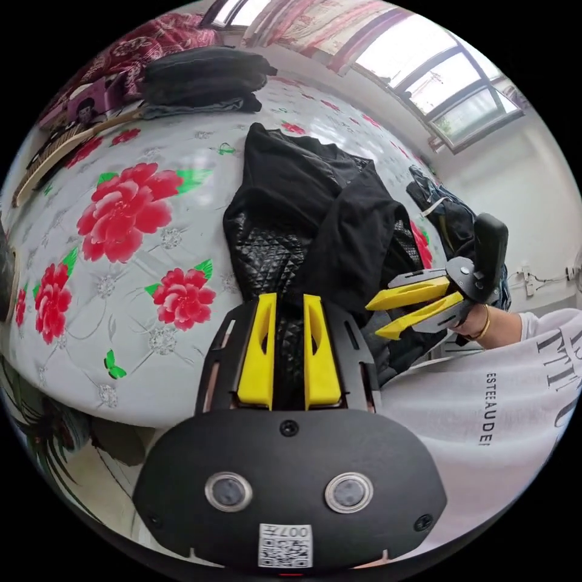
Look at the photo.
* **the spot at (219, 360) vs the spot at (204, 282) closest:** the spot at (219, 360)
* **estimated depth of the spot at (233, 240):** 228 millimetres
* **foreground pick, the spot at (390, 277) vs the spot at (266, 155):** the spot at (266, 155)
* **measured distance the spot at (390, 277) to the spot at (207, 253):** 366 millimetres
